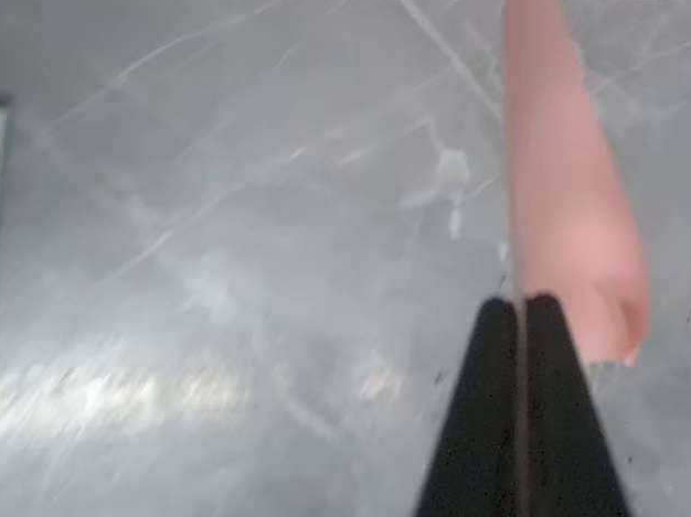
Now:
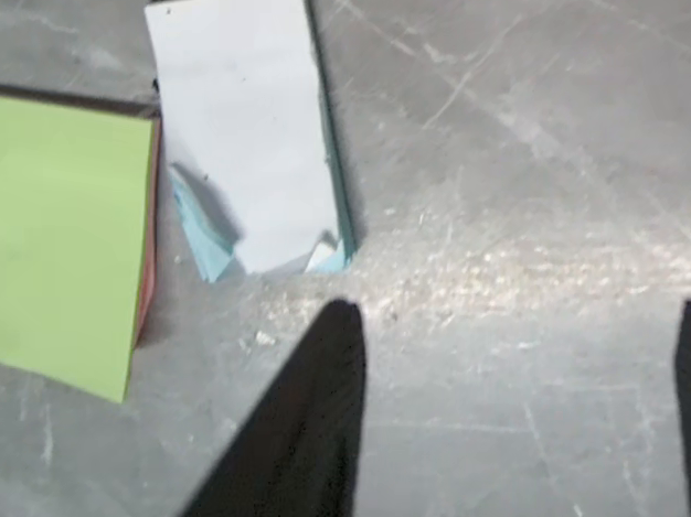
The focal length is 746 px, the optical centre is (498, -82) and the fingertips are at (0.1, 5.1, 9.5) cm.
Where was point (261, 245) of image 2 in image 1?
out of view
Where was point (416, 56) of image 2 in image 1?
[115, 209]
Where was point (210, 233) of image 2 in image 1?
out of view
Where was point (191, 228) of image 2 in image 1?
out of view
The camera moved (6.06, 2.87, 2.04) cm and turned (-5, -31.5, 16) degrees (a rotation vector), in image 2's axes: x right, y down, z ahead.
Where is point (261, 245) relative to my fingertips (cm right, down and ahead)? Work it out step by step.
In image 1: out of view, so can't triangulate
Depth by eye ≈ 21.8 cm
Right of the camera ≈ -7.0 cm
Down from the camera ≈ 9.0 cm
Offset = (right, down, depth) - fingertips = (-7.0, 9.0, 21.8) - (0.1, 5.1, 9.5) = (-7.1, 3.9, 12.3) cm
Between the fingers? no
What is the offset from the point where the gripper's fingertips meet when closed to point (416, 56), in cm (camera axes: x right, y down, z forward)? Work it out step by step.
In image 1: (115, 209)
Lens distortion: small
Corrected for the turn = (115, 209) rotated by (5, 31.5, -16) degrees = (628, 144)
Disparity in x = 628 - 416 = 212 px
Pixels from centre = 628 - 498 = 130 px
Depth = (focal length × move right - pixels from centre × move ahead) / disparity = (746 × 6.06 - 130 × 2.04) / 212 = (4520.76 - 265.2) / 212 = 4255.56 / 212 = 20.1 cm
Right of the camera ≈ -2.2 cm
Down from the camera ≈ 3.5 cm
Offset = (right, down, depth) - fingertips = (-2.2, 3.5, 20.1) - (0.1, 5.1, 9.5) = (-2.3, -1.6, 10.6) cm
Between the fingers? no
